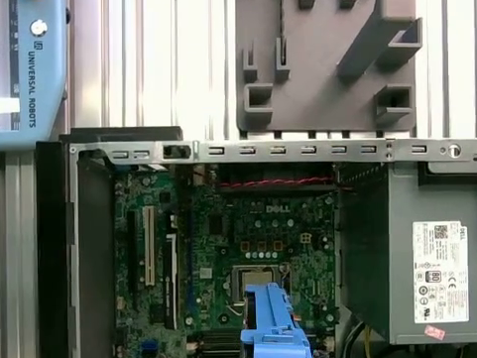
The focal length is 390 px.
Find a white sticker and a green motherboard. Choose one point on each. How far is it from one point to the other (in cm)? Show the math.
White sticker: at (428, 249), depth ≈ 29.9 cm
Green motherboard: at (250, 229), depth ≈ 43.6 cm
Difference in the image plane ≈ 13.6 cm
Depth difference = 43.6 - 29.9 = 13.7 cm
Distance = √(difference in the image plane² + depth difference²) = √(13.6² + 13.7²) = 19.3 cm
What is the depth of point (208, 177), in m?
0.424
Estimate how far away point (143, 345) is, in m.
0.427
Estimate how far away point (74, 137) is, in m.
0.291
